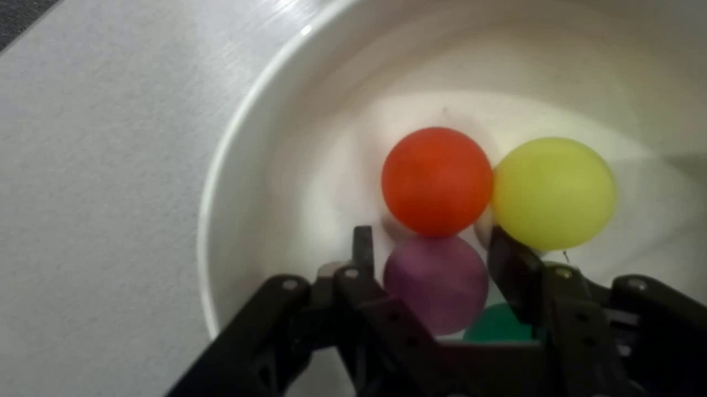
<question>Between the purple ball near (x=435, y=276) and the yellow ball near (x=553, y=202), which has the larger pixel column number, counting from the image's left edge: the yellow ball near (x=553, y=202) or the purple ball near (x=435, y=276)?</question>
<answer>the yellow ball</answer>
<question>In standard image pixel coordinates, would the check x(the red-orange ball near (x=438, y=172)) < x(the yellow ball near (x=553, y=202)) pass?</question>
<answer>yes</answer>
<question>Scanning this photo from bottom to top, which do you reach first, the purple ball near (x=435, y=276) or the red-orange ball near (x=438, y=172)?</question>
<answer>the purple ball</answer>
